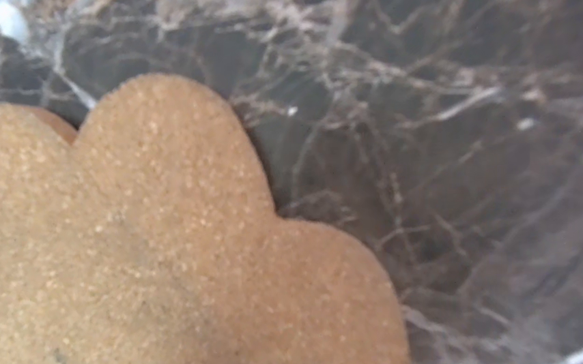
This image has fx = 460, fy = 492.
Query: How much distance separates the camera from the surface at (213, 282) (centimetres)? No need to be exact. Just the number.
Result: 8
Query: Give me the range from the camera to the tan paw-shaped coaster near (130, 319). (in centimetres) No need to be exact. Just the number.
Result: 9
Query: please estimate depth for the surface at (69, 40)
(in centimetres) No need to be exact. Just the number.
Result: 9
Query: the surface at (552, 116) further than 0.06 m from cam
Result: Yes.
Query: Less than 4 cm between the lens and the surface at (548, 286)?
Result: No.
